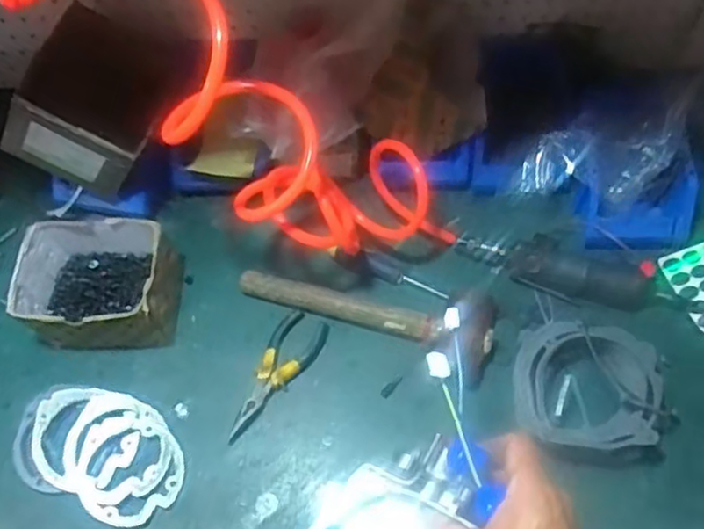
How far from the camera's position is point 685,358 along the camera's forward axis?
0.71 meters

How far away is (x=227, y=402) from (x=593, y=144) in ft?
1.58

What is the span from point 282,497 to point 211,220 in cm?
32.9

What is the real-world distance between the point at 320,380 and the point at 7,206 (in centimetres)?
47.1

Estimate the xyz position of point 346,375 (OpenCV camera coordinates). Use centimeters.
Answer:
(-0.6, 12.0, 72.5)

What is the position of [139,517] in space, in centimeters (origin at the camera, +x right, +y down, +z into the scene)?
(-21.0, 24.9, 65.9)

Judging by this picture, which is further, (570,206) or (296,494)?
(570,206)

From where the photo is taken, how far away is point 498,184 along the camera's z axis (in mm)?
766

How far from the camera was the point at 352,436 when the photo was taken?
69.8 cm

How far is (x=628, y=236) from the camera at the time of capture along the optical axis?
0.73 m

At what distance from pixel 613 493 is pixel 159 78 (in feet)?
2.23

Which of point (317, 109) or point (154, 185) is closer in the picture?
point (317, 109)

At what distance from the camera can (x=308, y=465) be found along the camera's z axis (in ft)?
2.25

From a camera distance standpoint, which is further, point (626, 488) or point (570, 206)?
point (570, 206)

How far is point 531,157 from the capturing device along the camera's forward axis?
0.73m

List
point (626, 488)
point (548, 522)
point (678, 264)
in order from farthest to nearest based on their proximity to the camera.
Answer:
point (678, 264) > point (626, 488) > point (548, 522)

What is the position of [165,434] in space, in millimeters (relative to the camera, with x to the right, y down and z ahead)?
(-193, 176, 693)

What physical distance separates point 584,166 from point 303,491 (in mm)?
455

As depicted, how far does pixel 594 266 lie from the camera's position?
2.361 ft

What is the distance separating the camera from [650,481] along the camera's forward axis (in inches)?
25.85

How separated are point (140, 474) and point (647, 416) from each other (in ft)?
1.64

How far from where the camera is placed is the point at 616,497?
660mm

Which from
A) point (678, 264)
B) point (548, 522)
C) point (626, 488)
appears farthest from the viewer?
point (678, 264)
